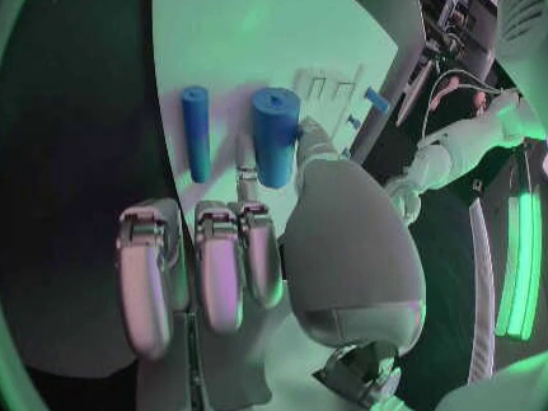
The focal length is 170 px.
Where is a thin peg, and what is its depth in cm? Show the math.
Position in the image: (195, 131)
Edge pixels: (195, 87), (195, 182)
Apparent size = 182 - 87 = 95 px
True size: about 4.8 cm
Distance from the camera = focal length * true size / apparent size = 170 * 4.8 / 95 = 8.6 cm
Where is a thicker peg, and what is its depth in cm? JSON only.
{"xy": [275, 134], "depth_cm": 11.4}
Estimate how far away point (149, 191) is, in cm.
10.0
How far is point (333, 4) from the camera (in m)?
0.108
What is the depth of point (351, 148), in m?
0.424
